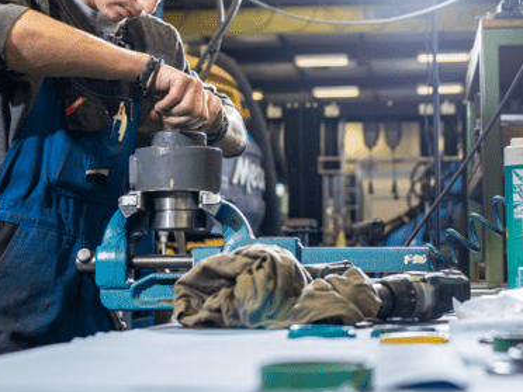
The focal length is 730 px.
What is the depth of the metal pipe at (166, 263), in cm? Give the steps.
Edge pixels: (131, 262), (193, 262)
True span: about 10.1 cm
Span in pixels = 193 - 131 = 62 px
Depth = focal length * true span / span in pixels = 730 * 10.1 / 62 = 118.9 cm
